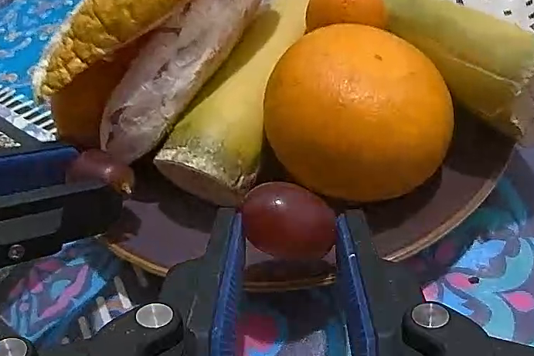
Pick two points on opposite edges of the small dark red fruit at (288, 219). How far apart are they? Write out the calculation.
Physical size ≈ 1.9 cm
Opposite edges: (288, 183), (288, 259)
Size in the image = 259 − 183 = 76 px
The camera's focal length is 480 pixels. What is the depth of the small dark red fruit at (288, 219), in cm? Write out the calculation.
Depth = focal length × physical size / size in the image = 480 × 1.9 / 76 = 12.0 cm
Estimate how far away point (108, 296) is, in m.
0.15
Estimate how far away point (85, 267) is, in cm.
16.1
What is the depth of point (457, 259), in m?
0.15
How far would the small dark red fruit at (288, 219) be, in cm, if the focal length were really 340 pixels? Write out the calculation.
Depth = focal length × physical size / size in the image = 340 × 1.9 / 76 = 8.5 cm
